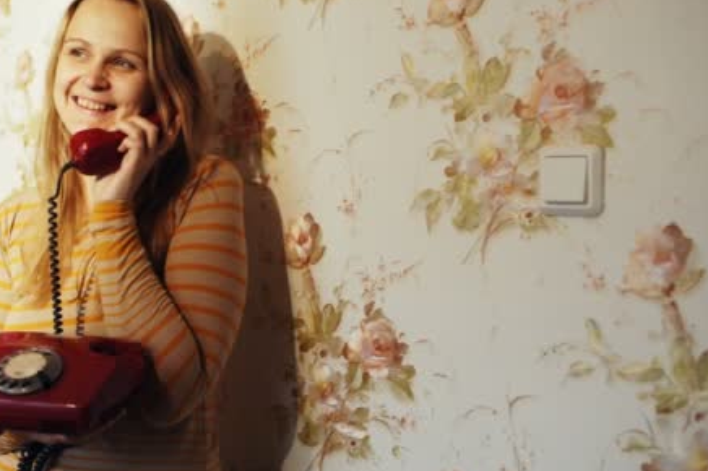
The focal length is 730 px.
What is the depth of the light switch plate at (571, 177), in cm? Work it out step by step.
Opposite edges: (571, 147), (571, 216)
True size ≈ 7.7 cm
Size in the image = 216 − 147 = 69 px
Distance = focal length × true size / size in the image = 730 × 7.7 / 69 = 81.5 cm
